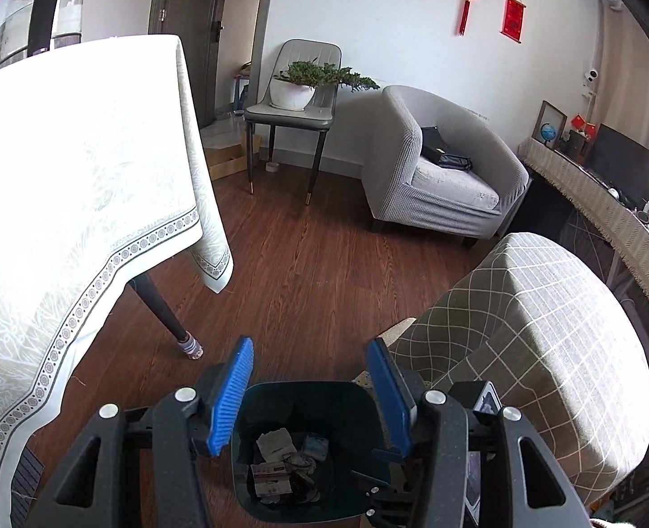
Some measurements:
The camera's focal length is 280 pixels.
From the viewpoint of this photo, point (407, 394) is 8cm away.
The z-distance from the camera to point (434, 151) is 114cm.
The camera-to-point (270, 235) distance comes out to 112cm.
